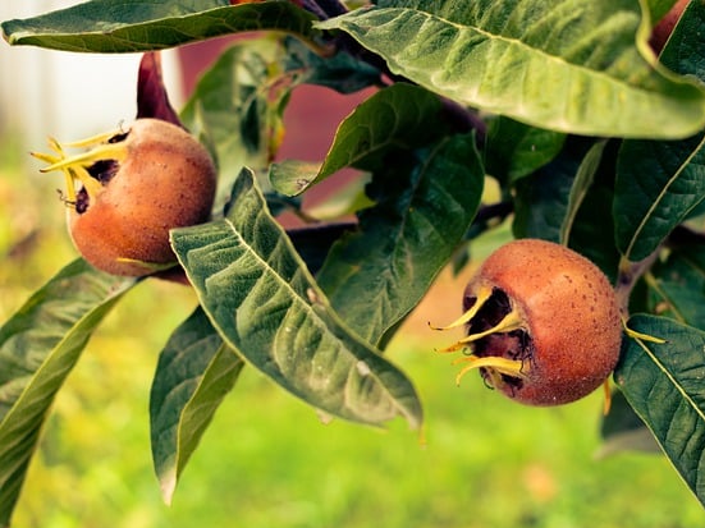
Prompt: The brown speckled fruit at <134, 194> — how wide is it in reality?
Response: 4.0 cm

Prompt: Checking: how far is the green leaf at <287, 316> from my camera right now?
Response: 32.7 cm

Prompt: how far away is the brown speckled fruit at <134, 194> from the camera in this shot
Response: 38.0 cm

